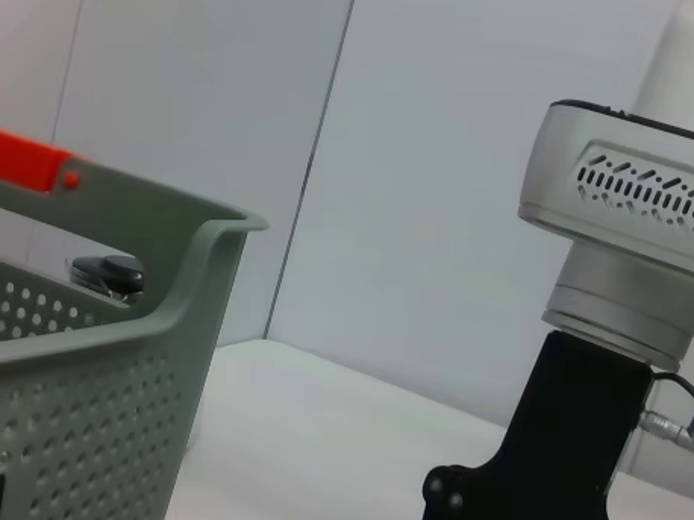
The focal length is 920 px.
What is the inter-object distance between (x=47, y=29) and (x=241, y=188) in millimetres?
304

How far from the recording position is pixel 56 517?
308mm

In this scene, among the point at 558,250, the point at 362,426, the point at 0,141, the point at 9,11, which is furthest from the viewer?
the point at 558,250

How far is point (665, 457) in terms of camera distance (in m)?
0.88

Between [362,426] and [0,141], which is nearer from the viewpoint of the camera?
[0,141]

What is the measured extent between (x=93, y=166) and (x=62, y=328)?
0.270 ft

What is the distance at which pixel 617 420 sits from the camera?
37.8 cm

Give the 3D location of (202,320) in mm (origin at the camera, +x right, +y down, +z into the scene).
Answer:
(-58, 24, 366)

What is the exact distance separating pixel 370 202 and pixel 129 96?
343mm

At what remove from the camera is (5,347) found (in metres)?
0.25

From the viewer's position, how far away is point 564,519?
0.38m

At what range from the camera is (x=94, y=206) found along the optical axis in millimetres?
449

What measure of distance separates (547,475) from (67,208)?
0.849 ft

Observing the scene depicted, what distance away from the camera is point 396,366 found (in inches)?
37.81

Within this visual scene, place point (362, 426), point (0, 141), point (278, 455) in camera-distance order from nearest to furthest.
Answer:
point (0, 141) < point (278, 455) < point (362, 426)

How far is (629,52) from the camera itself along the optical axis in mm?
877

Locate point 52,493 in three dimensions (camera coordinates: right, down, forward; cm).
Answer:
(-9.7, 7.7, 30.0)

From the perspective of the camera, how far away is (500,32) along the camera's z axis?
913 millimetres

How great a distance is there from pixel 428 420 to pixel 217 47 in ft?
1.26

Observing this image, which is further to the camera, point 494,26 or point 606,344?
point 494,26

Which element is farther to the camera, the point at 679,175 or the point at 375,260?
the point at 375,260

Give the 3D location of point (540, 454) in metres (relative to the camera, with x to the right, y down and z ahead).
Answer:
(0.080, 0.081, 0.388)

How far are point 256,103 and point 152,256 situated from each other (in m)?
0.43
